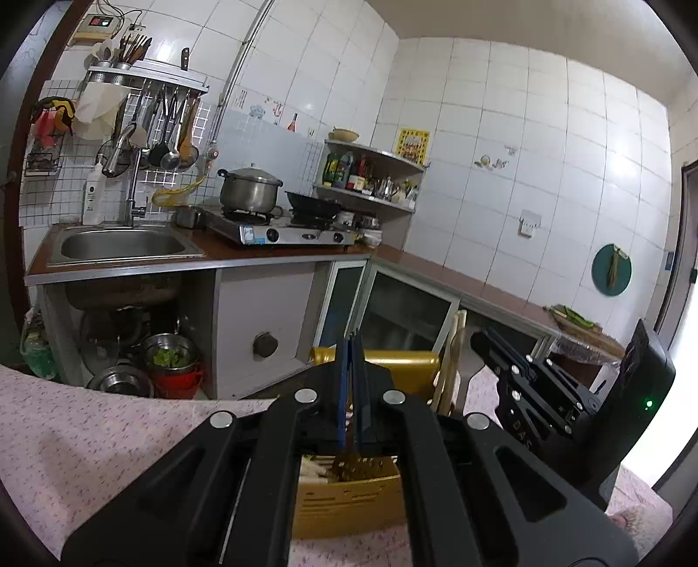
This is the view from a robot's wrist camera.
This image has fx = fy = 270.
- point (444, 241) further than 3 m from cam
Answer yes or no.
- No.
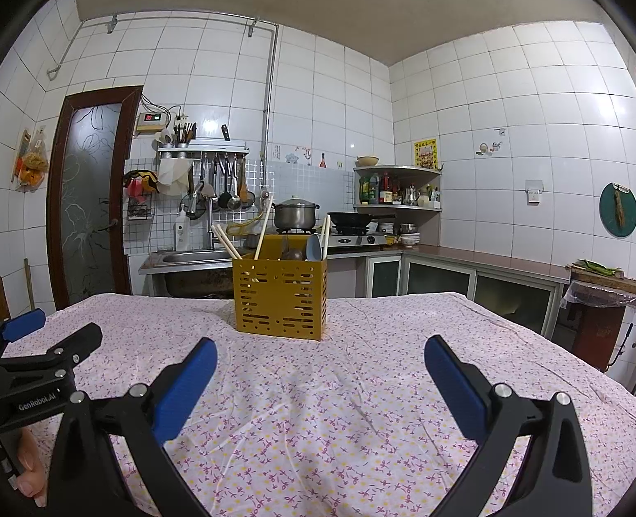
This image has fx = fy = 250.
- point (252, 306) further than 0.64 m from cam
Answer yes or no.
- No.
